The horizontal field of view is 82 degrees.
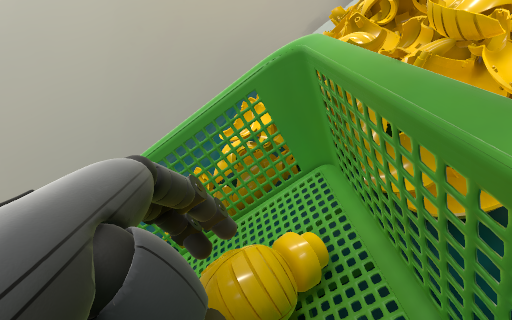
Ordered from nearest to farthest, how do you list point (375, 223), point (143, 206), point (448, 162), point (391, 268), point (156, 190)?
1. point (448, 162)
2. point (143, 206)
3. point (156, 190)
4. point (391, 268)
5. point (375, 223)

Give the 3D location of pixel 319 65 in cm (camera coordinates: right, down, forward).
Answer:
(3.9, -5.8, 18.2)

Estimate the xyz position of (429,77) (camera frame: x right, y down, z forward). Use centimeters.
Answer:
(5.6, -2.7, 9.5)

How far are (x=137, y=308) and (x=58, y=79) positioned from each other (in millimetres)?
643

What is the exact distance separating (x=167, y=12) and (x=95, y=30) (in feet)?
0.452

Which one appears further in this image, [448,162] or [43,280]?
[448,162]

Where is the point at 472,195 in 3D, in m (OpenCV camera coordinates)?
(0.056, 0.009, 0.077)

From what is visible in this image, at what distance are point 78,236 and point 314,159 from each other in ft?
0.706

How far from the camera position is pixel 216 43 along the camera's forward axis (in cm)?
60.1

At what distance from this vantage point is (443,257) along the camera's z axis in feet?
0.351

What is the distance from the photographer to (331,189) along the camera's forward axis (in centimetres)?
22.7

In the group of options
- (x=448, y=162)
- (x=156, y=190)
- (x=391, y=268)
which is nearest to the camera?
(x=448, y=162)

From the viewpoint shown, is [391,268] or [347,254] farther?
[347,254]

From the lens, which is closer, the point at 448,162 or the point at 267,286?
the point at 448,162

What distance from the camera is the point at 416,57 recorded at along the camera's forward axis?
0.196m

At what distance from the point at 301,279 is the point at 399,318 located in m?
0.050

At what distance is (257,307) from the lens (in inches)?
5.58

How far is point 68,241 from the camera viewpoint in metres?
0.066

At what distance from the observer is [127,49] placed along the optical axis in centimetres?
57.5

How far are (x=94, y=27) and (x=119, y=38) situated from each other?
45 millimetres

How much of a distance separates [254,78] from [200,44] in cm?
40.6

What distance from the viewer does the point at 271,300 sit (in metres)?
0.146

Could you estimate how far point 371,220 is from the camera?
190mm
